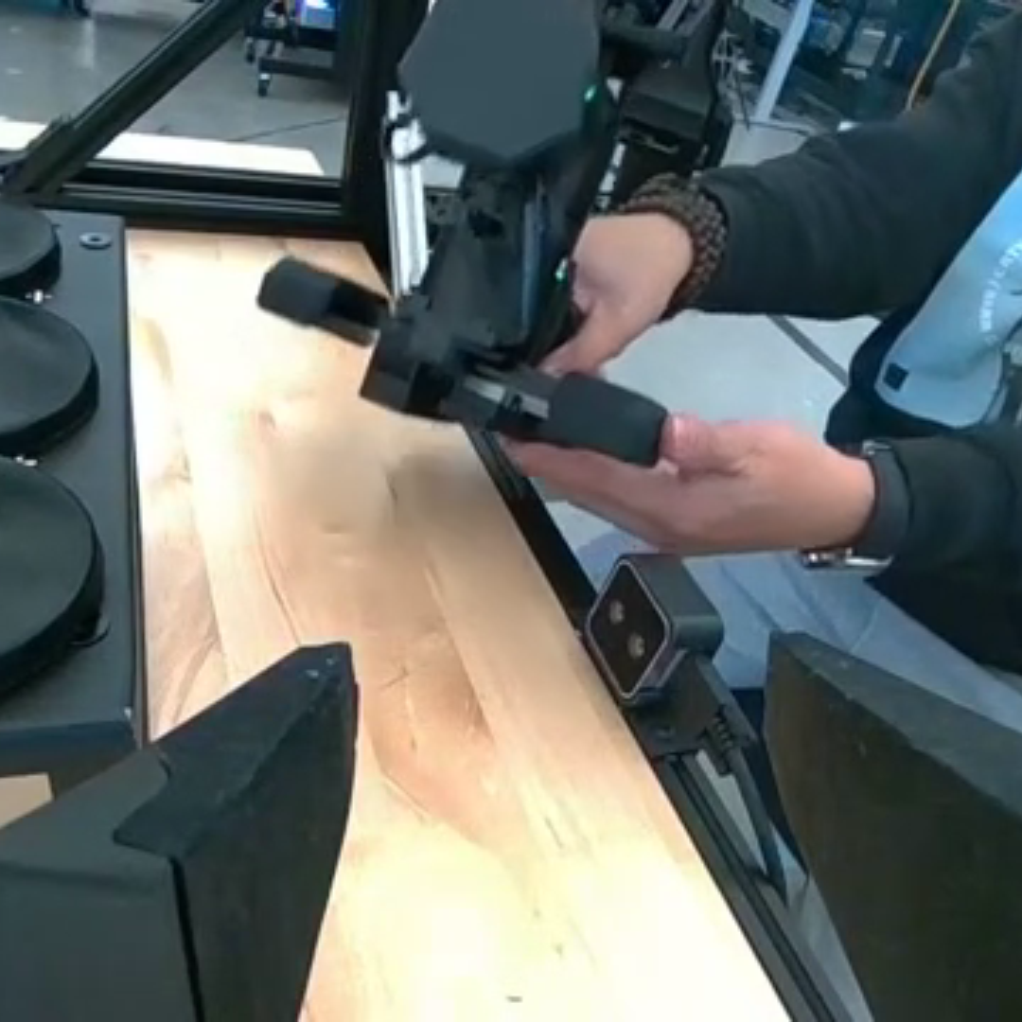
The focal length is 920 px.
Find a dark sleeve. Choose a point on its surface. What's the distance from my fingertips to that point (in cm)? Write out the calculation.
Where the fingertips would meet: pixel (570, 679), depth ≈ 11.0 cm
Dark sleeve: pixel (853, 214), depth ≈ 49.2 cm
Ahead = object depth − fingertip depth = 49.2 − 11.0 = 38.2 cm
Right of the fingertips ≈ 18.8 cm
Down from the fingertips ≈ -18.3 cm
Distance = √(ahead² + right² + down²) = √(38.2² + 18.8² + (-18.3)²) = 46.3 cm
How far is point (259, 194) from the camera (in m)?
0.672
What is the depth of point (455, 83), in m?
0.286
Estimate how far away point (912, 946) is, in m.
0.077
